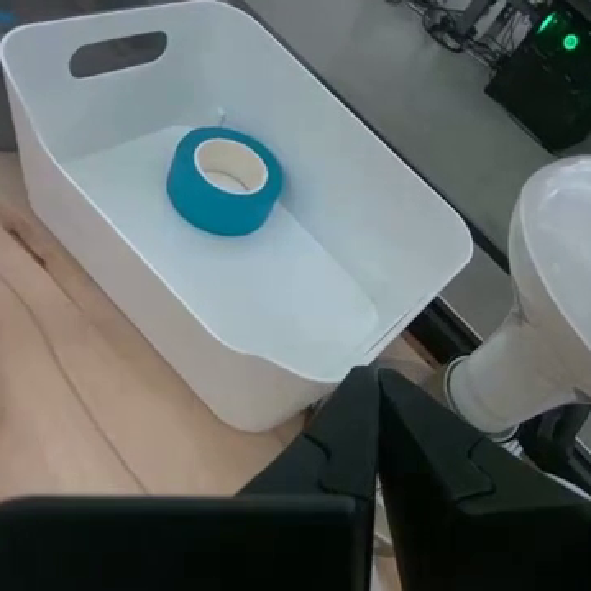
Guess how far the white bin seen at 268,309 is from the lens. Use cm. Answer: The depth is 29.2 cm.
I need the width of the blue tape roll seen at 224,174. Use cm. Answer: My estimate is 6.0 cm.
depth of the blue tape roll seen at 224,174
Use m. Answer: I'd estimate 0.303 m.
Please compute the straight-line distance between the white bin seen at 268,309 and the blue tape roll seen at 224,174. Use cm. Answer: Straight line: 8.1 cm.
